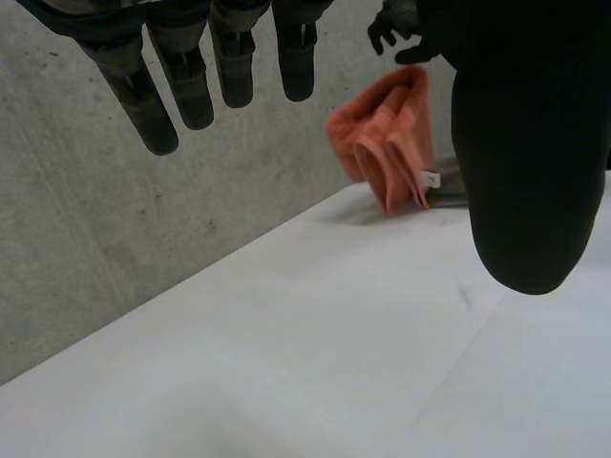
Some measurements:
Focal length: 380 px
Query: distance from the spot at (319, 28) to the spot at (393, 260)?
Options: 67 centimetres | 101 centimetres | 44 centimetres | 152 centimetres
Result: 67 centimetres
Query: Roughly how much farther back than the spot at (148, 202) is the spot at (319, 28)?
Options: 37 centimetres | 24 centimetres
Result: 24 centimetres
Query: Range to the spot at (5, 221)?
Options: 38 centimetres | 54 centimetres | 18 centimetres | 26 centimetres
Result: 54 centimetres
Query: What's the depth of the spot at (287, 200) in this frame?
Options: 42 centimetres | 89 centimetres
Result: 89 centimetres
